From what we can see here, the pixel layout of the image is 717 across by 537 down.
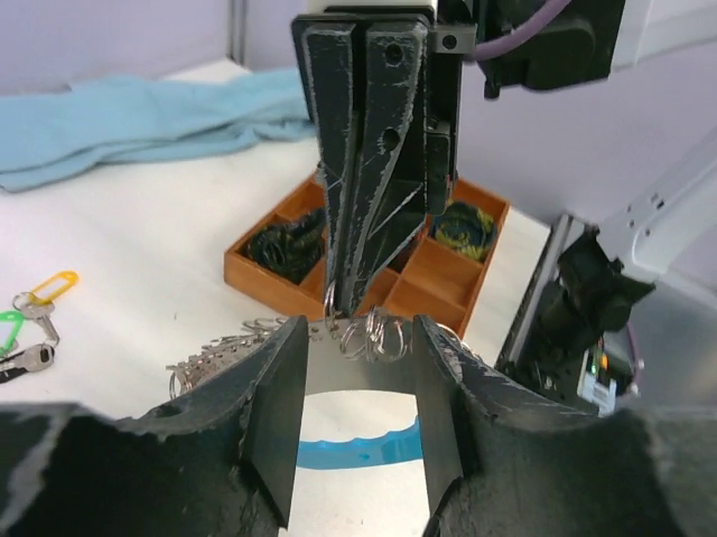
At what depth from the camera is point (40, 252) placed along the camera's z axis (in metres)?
0.46

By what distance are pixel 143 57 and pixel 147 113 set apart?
213 mm

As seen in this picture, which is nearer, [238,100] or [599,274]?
[599,274]

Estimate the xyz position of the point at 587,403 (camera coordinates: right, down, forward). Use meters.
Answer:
(0.249, 0.152, 0.487)

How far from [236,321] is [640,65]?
2.098 ft

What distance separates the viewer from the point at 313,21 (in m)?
0.18

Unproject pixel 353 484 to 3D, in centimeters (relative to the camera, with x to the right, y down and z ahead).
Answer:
(-1.0, 18.7, 37.4)

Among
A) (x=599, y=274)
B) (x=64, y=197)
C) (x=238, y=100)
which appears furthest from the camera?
(x=238, y=100)

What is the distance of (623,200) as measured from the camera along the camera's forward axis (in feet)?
2.36

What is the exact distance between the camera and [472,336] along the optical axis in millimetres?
524

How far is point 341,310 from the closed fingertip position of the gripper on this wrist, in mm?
44

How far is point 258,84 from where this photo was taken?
0.70 m

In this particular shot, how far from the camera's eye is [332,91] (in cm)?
18.2

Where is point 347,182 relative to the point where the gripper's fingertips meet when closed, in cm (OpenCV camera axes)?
(-0.5, -5.6, 4.1)

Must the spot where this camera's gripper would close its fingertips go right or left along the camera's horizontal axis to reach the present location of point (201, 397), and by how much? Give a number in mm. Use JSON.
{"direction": "left", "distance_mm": 28}

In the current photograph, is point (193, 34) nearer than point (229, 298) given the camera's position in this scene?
No

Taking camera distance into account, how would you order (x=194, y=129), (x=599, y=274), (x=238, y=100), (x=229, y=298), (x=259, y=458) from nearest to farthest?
1. (x=259, y=458)
2. (x=599, y=274)
3. (x=229, y=298)
4. (x=194, y=129)
5. (x=238, y=100)

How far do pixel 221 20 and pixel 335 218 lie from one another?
2.746ft

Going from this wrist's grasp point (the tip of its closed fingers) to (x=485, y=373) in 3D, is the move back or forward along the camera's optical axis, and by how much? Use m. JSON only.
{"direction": "back", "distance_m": 0.055}

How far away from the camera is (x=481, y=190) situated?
0.66 meters

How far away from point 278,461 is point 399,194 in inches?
5.99

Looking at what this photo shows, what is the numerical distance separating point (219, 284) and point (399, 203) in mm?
328

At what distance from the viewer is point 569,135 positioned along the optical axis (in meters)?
0.70

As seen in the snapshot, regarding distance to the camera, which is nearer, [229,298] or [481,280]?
[229,298]

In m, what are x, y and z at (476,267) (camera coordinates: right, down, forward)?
(0.137, 0.000, 0.539)

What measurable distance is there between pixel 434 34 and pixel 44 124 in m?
0.58

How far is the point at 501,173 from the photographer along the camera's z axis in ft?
2.58
